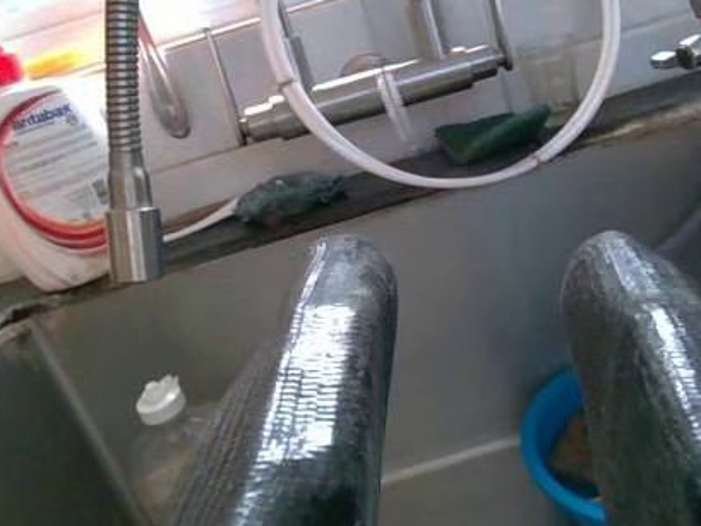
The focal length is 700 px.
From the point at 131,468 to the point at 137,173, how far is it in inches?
10.22

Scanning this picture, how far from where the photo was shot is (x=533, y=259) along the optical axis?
45.7 cm

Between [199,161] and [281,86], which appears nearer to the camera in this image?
[281,86]

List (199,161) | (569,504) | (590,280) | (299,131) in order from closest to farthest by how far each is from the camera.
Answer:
1. (590,280)
2. (569,504)
3. (299,131)
4. (199,161)

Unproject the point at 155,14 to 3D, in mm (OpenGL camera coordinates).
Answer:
(-140, 180, -500)

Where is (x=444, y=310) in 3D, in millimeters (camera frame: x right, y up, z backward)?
(66, -32, -470)

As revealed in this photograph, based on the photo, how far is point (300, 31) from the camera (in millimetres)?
457

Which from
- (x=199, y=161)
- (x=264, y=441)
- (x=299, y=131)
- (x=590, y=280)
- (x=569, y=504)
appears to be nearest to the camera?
(x=264, y=441)

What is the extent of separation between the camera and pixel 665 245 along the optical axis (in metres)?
0.453

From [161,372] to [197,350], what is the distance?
30 millimetres

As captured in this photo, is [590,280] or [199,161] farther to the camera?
[199,161]

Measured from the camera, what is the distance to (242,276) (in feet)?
1.507

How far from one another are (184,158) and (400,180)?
6.59 inches

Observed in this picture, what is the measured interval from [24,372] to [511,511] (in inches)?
12.88

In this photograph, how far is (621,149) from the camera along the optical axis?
431 mm

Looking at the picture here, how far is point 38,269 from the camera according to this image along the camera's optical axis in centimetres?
46.4

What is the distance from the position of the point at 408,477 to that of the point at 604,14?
0.363m

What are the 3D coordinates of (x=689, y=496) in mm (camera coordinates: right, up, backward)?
(30, -20, -57)

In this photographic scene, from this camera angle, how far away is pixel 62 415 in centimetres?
47.3

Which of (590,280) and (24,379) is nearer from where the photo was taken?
(590,280)

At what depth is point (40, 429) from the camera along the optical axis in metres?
0.451

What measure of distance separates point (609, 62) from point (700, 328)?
41.7cm

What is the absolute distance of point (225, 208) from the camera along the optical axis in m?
0.489
